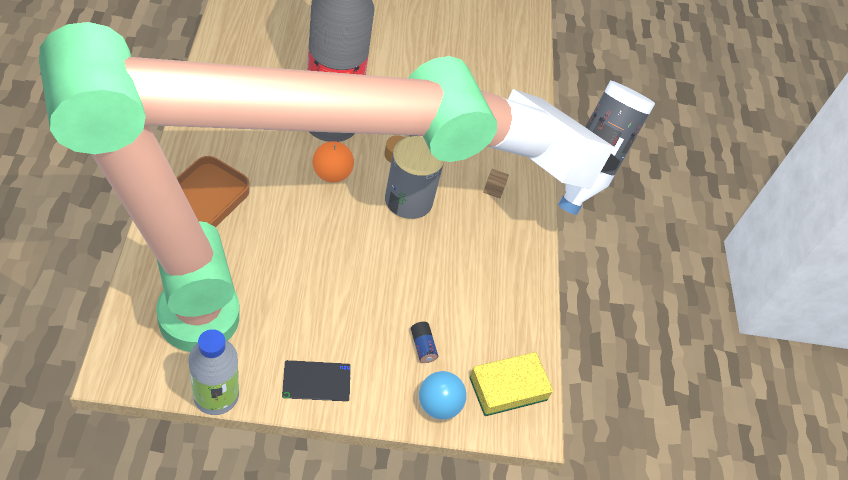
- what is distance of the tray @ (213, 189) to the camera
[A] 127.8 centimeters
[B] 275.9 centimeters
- A
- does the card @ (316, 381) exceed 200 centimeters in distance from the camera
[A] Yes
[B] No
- B
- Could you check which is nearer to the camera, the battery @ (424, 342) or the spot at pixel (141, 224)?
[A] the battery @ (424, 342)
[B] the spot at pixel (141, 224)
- B
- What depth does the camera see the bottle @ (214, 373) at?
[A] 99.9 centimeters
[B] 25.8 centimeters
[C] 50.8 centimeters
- A
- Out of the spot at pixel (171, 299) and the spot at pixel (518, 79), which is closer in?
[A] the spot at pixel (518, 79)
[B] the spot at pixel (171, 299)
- B
